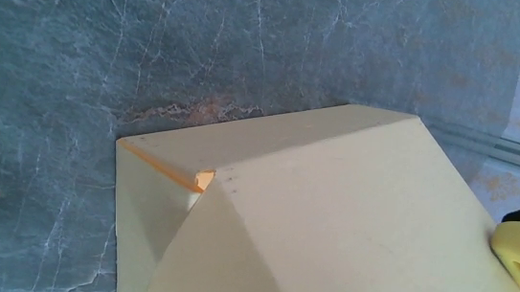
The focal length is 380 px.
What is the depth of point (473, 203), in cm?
17.6
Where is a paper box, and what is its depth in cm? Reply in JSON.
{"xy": [291, 243], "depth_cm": 10.1}
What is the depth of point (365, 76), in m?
0.21
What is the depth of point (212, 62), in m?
0.14
